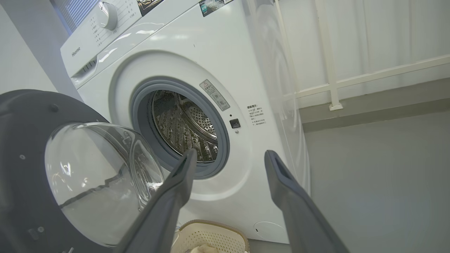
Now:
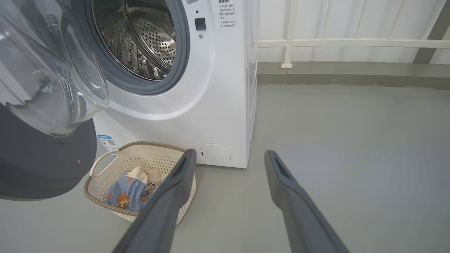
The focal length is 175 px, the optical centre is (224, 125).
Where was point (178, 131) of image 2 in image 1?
[230, 210]
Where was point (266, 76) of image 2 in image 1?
[315, 122]
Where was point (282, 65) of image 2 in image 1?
[330, 108]
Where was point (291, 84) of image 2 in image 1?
[347, 126]
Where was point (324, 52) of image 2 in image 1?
[378, 84]
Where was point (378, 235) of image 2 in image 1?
out of view
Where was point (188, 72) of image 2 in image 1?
[231, 160]
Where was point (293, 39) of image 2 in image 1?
[336, 82]
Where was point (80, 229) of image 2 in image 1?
out of view
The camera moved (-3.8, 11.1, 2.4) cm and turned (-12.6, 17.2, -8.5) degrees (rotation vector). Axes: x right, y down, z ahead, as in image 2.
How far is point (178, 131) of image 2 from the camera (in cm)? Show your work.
In image 1: (230, 210)
Lens distortion: small
With the camera's turn undone = (230, 210) rotated by (12.6, -17.2, 8.5) degrees = (168, 165)
Shift in y = 165 - 131 = 34 px
Pixels from centre = 165 - 125 = 40 px
Depth = (focal length * move down - pixels from centre * move ahead) / shift = (175 * 11.1 - 40 * 2.4) / 34 = (1942.5 - 96) / 34 = 1846.5 / 34 = 54.3 cm
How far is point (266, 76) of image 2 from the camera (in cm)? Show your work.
In image 1: (315, 122)
Lens distortion: small
With the camera's turn undone = (315, 122) rotated by (12.6, -17.2, 8.5) degrees = (259, 94)
Shift in y = 94 - 76 = 18 px
Pixels from centre = 94 - 125 = -31 px
Depth = (focal length * move down - pixels from centre * move ahead) / shift = (175 * 11.1 - (-31) * 2.4) / 18 = (1942.5 - (-74.4)) / 18 = 2016.9 / 18 = 112.1 cm
